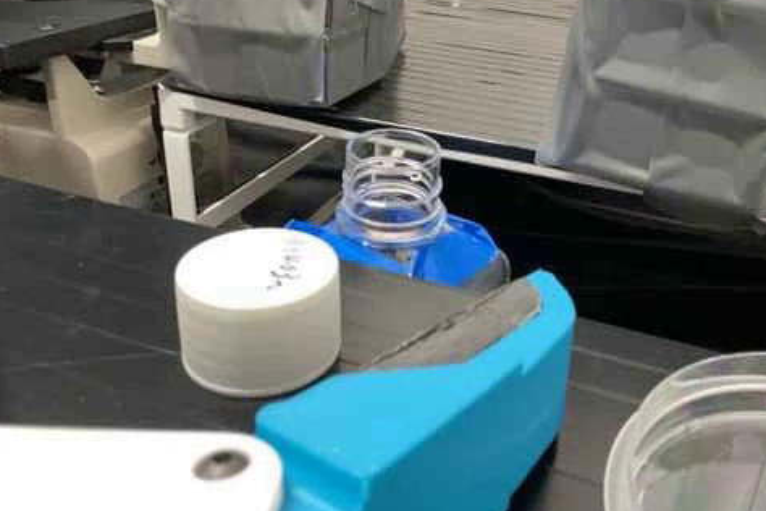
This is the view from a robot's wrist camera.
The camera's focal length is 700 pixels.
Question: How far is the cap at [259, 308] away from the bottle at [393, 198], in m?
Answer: 0.100 m

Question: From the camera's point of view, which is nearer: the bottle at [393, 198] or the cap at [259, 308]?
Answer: the cap

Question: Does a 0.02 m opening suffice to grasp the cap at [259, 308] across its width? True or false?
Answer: false

